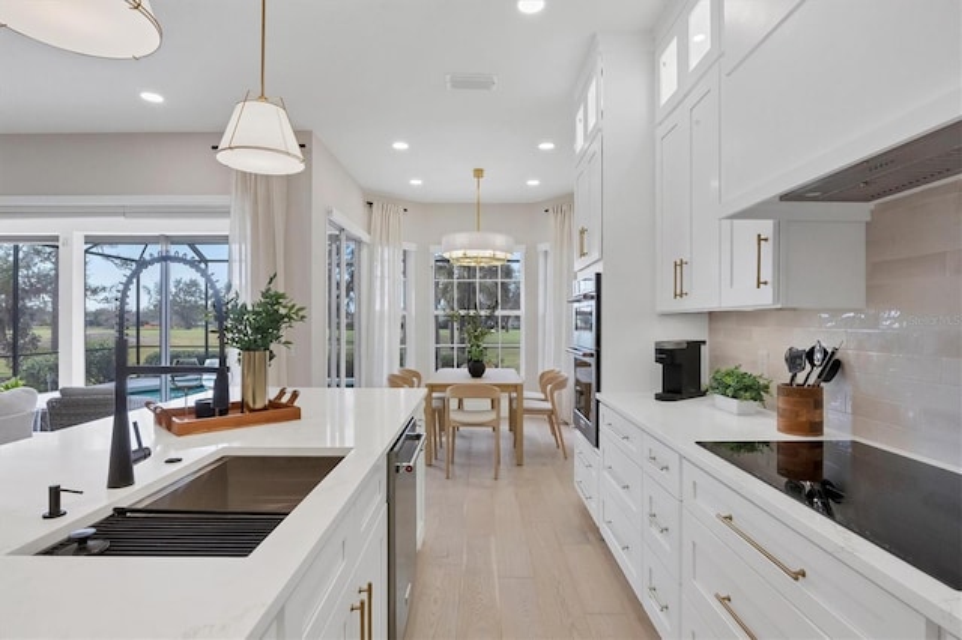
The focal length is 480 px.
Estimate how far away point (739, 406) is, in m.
2.092
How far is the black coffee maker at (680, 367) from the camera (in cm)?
257.2
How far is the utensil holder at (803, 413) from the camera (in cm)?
172.2
